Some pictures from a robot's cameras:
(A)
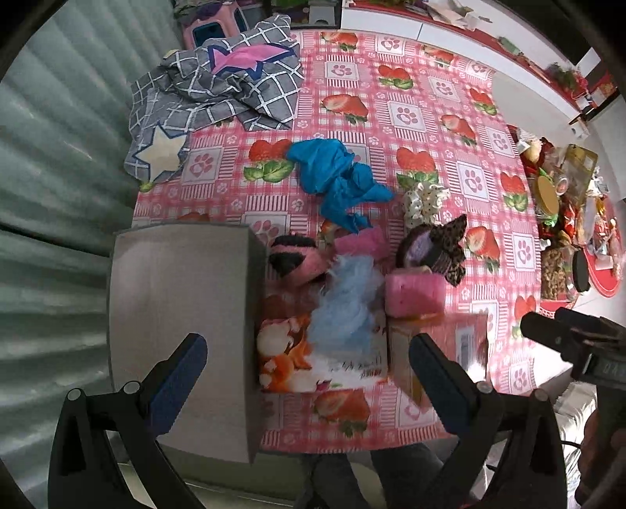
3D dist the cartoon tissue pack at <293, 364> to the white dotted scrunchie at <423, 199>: 280 mm
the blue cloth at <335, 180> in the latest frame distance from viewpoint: 306 mm
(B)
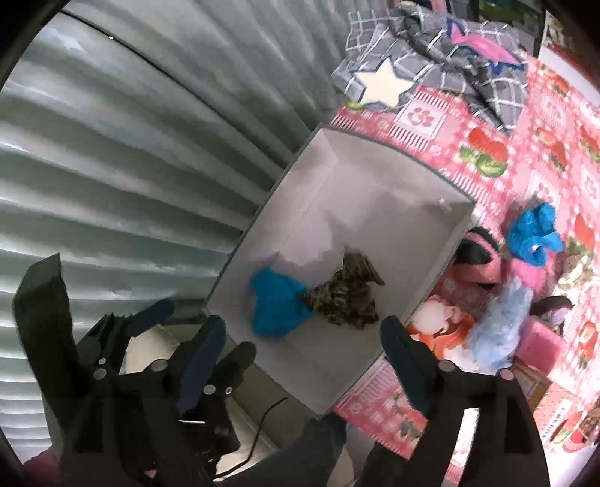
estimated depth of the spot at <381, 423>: 254 mm
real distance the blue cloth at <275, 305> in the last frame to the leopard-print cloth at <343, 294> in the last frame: 89 mm
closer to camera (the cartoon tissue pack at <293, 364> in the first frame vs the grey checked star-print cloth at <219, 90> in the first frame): the cartoon tissue pack
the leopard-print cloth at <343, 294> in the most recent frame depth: 273 mm
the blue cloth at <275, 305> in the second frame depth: 294 mm
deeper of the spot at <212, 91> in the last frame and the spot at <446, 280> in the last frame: the spot at <212, 91> in the last frame
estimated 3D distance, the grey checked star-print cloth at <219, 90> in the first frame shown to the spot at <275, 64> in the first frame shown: 109 mm
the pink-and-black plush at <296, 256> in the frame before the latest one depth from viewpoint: 288 mm
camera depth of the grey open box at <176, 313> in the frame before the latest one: 233 mm
